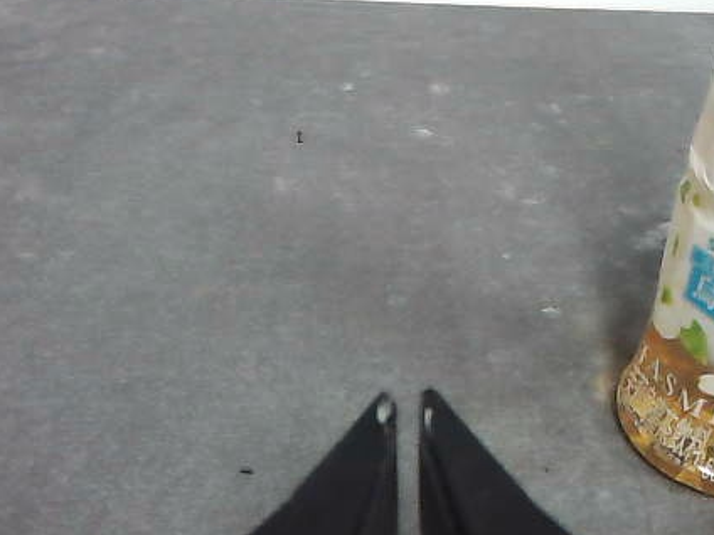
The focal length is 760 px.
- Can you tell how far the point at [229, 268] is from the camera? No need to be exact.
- 36 cm
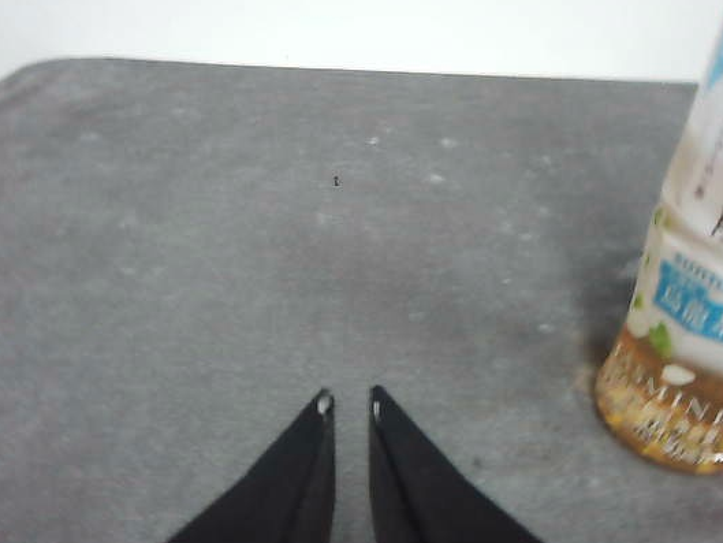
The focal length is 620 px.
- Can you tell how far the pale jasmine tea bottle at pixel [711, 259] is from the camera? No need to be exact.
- 21 cm
